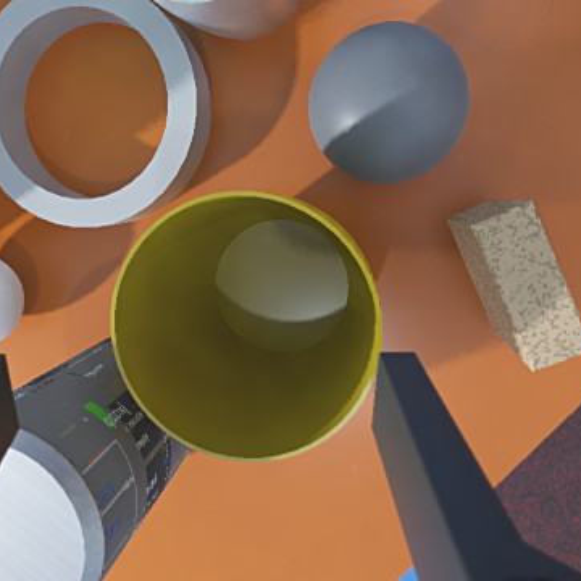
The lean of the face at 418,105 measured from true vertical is 69°.
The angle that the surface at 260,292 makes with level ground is 0°.
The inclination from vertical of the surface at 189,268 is 11°.
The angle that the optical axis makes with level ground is 79°.
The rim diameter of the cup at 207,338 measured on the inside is 7.7 cm.
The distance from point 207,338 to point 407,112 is 11.5 cm.
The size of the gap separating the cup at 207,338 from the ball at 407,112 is 1.8 cm.
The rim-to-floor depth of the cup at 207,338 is 8.7 cm.
